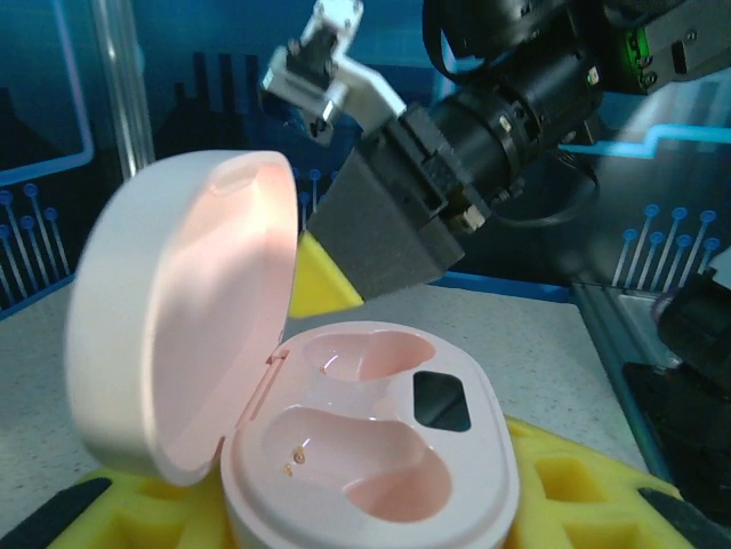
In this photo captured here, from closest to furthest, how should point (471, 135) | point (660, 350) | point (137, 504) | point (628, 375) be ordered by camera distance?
1. point (137, 504)
2. point (471, 135)
3. point (628, 375)
4. point (660, 350)

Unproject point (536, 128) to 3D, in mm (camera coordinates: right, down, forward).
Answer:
(86, -73, 221)

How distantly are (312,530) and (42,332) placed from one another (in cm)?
59.7

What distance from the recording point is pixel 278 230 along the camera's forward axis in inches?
3.38

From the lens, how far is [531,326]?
57.1cm

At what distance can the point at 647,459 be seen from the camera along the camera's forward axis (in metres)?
0.38

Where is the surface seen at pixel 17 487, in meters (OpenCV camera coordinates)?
(-0.262, 0.161, 0.332)

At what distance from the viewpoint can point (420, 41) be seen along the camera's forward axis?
0.60 m

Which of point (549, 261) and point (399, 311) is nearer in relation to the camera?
point (399, 311)

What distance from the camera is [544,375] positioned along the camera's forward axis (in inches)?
18.98

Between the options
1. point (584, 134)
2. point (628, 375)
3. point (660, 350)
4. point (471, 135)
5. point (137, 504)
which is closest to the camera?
point (137, 504)

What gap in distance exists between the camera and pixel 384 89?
0.21 meters

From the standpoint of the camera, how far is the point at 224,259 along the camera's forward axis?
2.91 inches

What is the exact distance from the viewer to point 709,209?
0.61 metres

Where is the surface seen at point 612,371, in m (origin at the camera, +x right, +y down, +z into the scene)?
(0.275, 0.108, 0.491)

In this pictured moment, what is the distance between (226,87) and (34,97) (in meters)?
0.25

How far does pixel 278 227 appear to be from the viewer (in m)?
0.09

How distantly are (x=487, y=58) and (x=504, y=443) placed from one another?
0.690ft

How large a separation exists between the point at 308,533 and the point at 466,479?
0.063 feet

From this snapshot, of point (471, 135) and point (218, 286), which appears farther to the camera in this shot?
point (471, 135)

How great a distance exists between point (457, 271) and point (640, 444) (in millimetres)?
379

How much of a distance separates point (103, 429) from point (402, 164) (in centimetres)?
15.4
